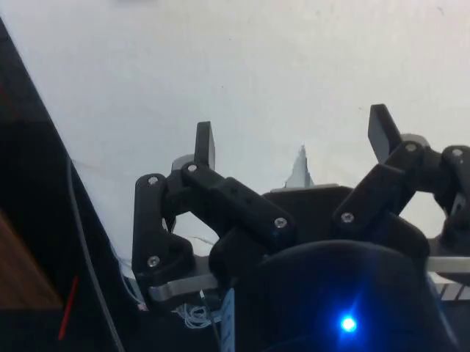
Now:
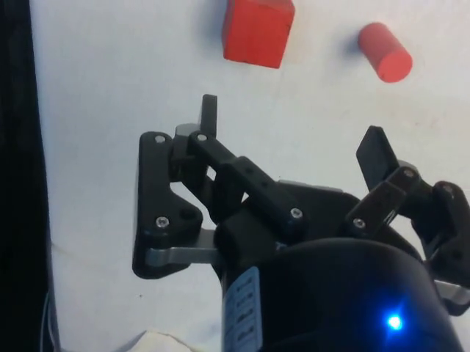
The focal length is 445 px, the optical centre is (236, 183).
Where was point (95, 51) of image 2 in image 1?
[44, 18]
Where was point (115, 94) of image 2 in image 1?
[71, 47]
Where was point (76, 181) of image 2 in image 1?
[74, 121]
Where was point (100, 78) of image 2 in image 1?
[56, 38]
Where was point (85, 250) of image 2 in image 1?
[104, 176]
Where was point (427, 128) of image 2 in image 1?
[328, 14]
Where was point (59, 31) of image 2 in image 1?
[16, 10]
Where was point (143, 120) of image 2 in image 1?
[99, 63]
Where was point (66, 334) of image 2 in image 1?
[120, 246]
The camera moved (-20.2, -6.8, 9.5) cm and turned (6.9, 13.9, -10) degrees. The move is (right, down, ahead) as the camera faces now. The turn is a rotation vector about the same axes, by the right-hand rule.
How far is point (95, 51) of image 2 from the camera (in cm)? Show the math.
In image 1: (44, 18)
Lens distortion: small
With the camera's turn undone = (44, 18) rotated by (-6.9, -13.9, 10) degrees = (-57, 15)
Shift in x = -57 - 95 = -152 px
Pixels from centre = -57 - 236 = -293 px
Depth = (focal length · move right - pixels from centre · move ahead) / shift = (445 · (-20.2) - (-293) · 9.5) / (-152) = (-8989 - (-2783.5)) / (-152) = -6205.5 / (-152) = 40.8 cm
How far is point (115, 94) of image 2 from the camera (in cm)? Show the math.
In image 1: (71, 47)
Lens distortion: small
With the camera's turn undone = (71, 47) rotated by (-6.9, -13.9, 10) degrees = (-32, 52)
Shift in x = -32 - 115 = -147 px
Pixels from centre = -32 - 236 = -268 px
Depth = (focal length · move right - pixels from centre · move ahead) / shift = (445 · (-20.2) - (-268) · 9.5) / (-147) = (-8989 - (-2546)) / (-147) = -6443 / (-147) = 43.8 cm
